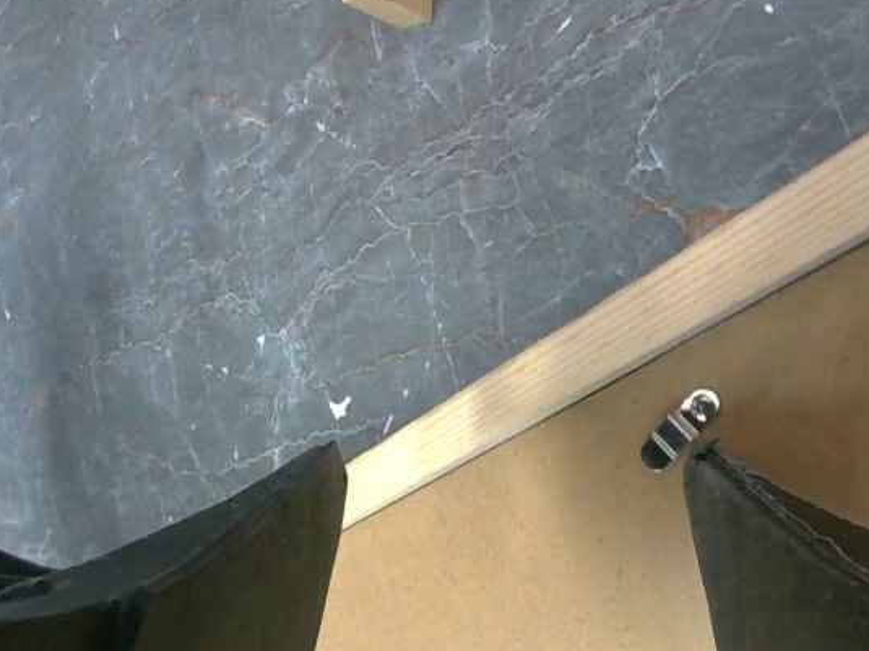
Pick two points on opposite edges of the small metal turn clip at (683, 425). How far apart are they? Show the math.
Actual size ≈ 2.2 cm
Edge pixels: (645, 464), (715, 394)
Apparent size = √((715 − 645)² + (464 − 394)²) = 99 px
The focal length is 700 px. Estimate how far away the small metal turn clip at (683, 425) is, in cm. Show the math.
Depth = focal length × actual size ÷ apparent size = 700 × 2.2 ÷ 99 = 15.6 cm
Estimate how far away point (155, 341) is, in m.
0.295
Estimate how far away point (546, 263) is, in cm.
18.3
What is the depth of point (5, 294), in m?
0.379
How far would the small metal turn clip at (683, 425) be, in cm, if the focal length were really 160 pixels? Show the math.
Depth = focal length × actual size ÷ apparent size = 160 × 2.2 ÷ 99 = 3.6 cm
